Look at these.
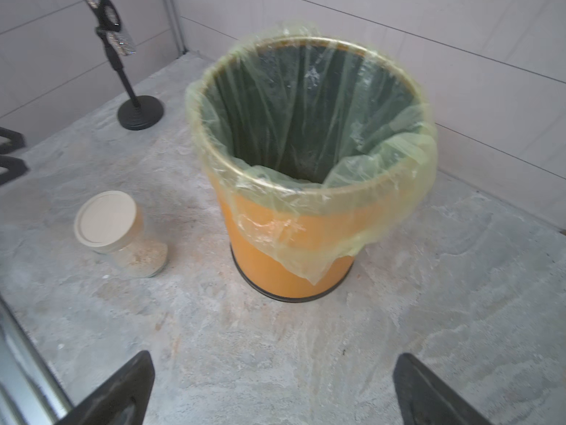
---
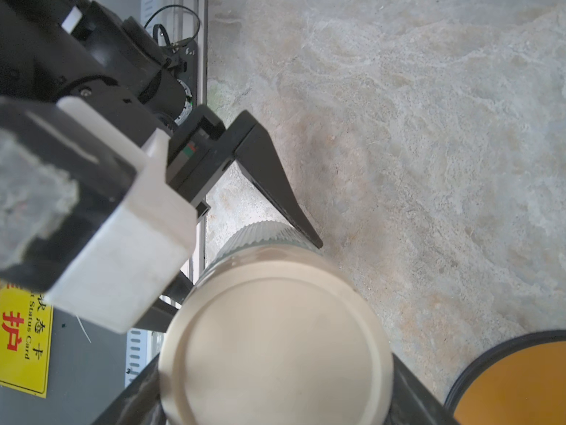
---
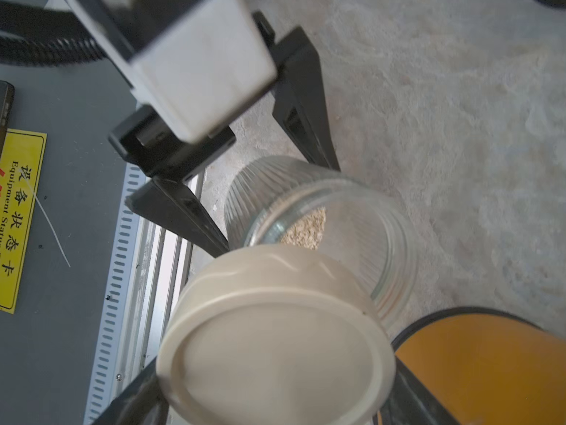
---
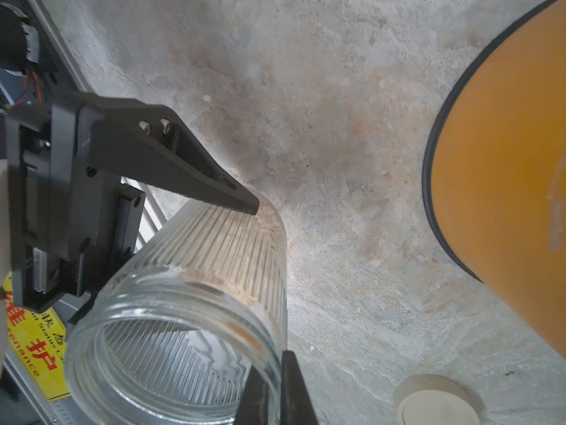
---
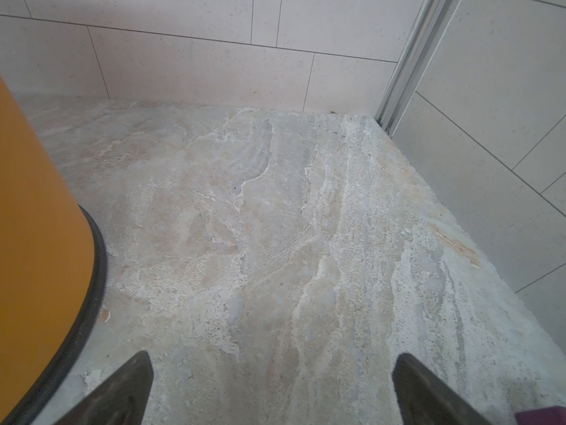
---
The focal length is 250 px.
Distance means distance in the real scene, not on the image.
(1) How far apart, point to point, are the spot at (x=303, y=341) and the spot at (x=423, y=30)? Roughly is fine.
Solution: Around 445 mm, point to point.
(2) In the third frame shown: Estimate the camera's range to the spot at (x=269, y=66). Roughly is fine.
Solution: The camera is 65 mm from the spot at (x=269, y=66).
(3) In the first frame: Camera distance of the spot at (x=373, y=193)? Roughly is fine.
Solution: Depth: 189 mm.
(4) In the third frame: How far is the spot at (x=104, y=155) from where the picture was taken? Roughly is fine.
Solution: Around 402 mm.
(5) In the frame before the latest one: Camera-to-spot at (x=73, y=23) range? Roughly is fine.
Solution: Looks like 297 mm.
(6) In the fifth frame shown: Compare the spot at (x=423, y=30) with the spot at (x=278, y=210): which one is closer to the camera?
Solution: The closer one is the spot at (x=278, y=210).
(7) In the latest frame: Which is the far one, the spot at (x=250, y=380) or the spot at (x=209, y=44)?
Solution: The spot at (x=209, y=44) is deeper.
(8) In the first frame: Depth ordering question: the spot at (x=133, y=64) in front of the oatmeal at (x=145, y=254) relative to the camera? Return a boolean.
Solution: False
